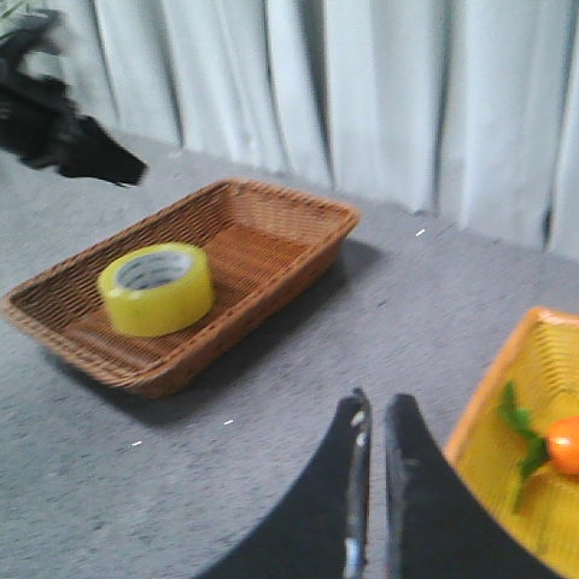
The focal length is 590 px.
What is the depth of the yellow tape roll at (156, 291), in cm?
57.9
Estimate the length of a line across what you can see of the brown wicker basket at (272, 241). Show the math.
Physical span ≈ 33.6 cm
Edge pixels: (61, 356), (350, 206)
Span in the image = √((350 − 61)² + (356 − 206)²) = 326 px
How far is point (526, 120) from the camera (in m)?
0.631
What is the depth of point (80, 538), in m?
0.442
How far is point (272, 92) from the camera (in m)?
0.849
